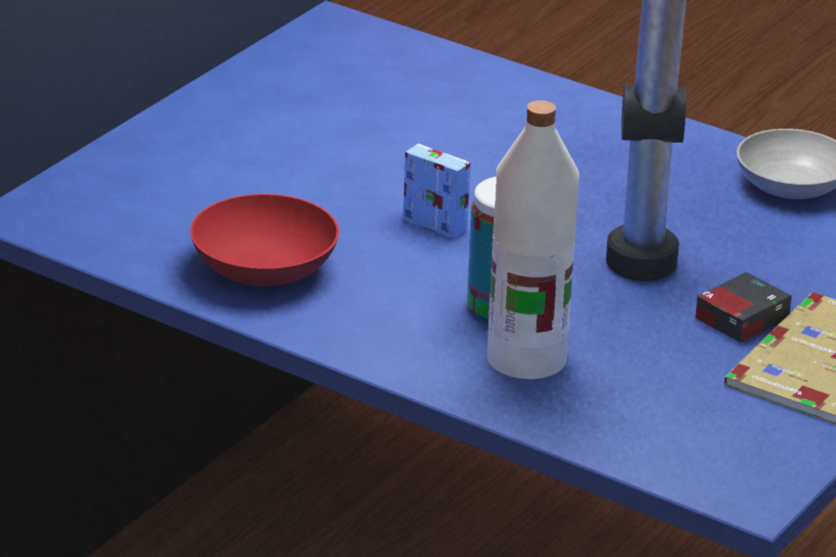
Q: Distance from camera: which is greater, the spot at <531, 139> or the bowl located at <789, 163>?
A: bowl located at <789, 163>
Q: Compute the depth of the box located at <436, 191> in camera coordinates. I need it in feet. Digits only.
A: 11.8
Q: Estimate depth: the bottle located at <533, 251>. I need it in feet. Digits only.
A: 10.7
